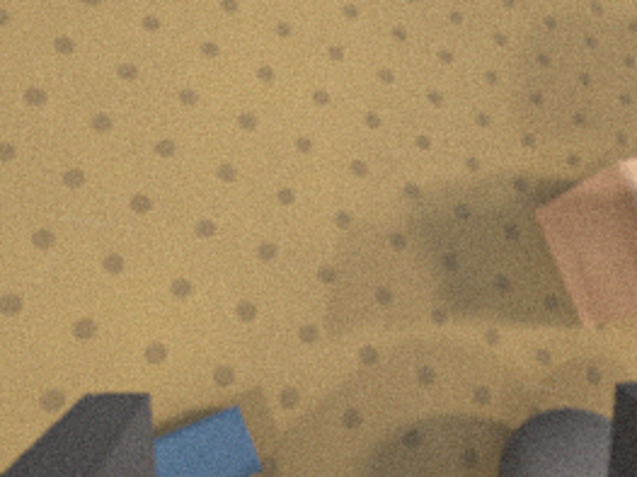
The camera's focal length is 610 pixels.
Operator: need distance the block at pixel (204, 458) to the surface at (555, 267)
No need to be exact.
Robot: 0.14 m
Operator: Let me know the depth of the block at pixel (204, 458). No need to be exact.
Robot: 0.16 m
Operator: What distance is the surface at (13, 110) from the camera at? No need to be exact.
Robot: 0.19 m
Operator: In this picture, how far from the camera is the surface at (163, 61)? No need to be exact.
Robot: 0.21 m
